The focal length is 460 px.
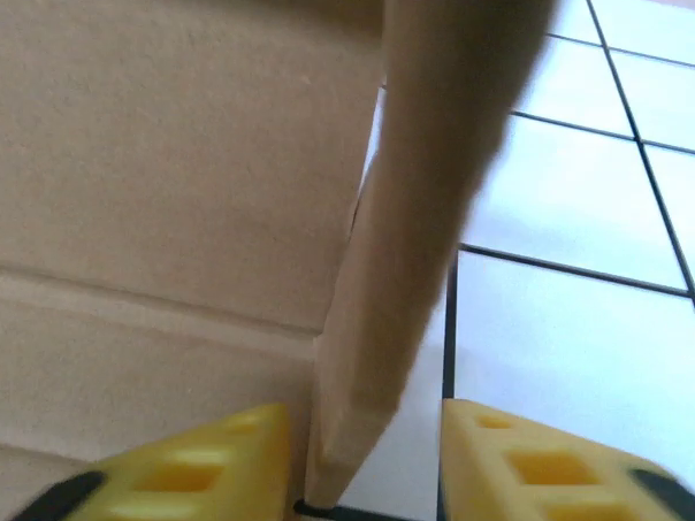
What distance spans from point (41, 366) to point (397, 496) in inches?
4.21

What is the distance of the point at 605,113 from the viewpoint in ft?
0.82

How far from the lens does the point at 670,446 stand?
141 mm

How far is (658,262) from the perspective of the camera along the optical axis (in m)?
0.19

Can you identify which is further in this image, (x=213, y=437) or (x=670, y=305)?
(x=670, y=305)

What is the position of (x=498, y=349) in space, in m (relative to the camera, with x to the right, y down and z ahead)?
(0.052, 0.030, 0.154)

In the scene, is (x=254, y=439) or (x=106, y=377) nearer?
(x=254, y=439)

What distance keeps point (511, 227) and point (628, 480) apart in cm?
14.0

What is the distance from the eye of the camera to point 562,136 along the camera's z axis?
0.23m

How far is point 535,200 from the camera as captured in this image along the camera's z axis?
201mm

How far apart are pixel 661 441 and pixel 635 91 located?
21.7 cm

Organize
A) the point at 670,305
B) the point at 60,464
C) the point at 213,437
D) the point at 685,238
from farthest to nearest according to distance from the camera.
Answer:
the point at 685,238 > the point at 670,305 > the point at 60,464 > the point at 213,437

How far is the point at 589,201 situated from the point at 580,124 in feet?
0.20

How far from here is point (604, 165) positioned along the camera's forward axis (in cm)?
22.2

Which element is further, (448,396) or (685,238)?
(685,238)

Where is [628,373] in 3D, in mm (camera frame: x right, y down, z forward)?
(97, 39, 155)

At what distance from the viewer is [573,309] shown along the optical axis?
0.550 ft

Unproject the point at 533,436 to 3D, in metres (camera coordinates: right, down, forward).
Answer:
(0.030, 0.029, 0.073)

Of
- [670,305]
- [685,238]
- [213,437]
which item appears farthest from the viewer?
[685,238]

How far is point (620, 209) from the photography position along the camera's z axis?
20.4 centimetres

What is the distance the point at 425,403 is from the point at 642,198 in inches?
6.08

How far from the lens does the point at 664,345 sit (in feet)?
0.54

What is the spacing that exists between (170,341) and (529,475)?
10.6 cm
